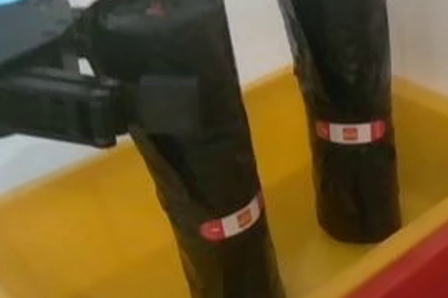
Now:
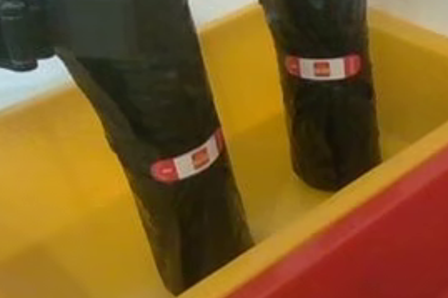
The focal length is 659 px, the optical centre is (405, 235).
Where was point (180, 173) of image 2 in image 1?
[226, 232]
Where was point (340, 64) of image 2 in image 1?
[367, 128]
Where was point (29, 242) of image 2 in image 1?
[73, 292]
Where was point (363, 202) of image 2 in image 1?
[396, 258]
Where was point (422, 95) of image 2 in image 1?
[439, 155]
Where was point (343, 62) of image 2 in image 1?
[370, 127]
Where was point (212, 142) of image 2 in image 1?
[254, 203]
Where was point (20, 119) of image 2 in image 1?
[72, 179]
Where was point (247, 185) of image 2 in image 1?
[276, 238]
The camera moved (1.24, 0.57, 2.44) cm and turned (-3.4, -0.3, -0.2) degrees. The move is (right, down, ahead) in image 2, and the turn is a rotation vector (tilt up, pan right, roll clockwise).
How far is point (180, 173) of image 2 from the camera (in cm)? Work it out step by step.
Match in image 1: (226, 232)
Lens distortion: small
Without the rotation = (226, 232) rotated by (3.4, 0.3, 0.2) degrees = (229, 192)
Parallax in x = 229 - 180 = 49 px
Pixels from centre = 229 - 405 = -176 px
Depth = (focal length * move right - pixels from centre * move ahead) / parallax = (659 * 1.24 - (-176) * 2.44) / 49 = (817.16 - (-429.44)) / 49 = 1246.6 / 49 = 25.4 cm
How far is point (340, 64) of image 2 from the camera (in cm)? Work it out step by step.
Match in image 1: (367, 128)
Lens distortion: small
Without the rotation = (367, 128) rotated by (3.4, 0.3, 0.2) degrees = (370, 87)
Parallax in x = 370 - 340 = 30 px
Pixels from centre = 370 - 405 = -35 px
Depth = (focal length * move right - pixels from centre * move ahead) / parallax = (659 * 1.24 - (-35) * 2.44) / 30 = (817.16 - (-85.4)) / 30 = 902.56 / 30 = 30.1 cm
